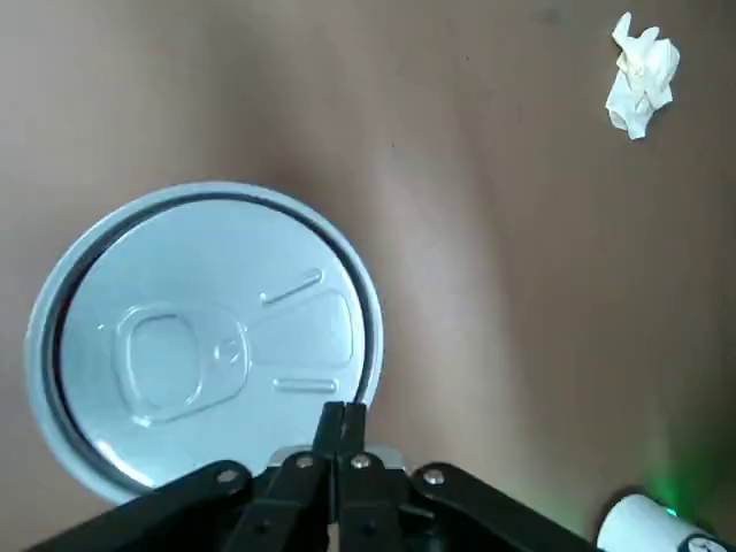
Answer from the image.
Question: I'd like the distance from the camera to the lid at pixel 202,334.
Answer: about 21.5 centimetres

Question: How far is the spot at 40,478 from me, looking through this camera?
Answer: about 35.7 centimetres

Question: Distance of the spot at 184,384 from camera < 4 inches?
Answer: nope

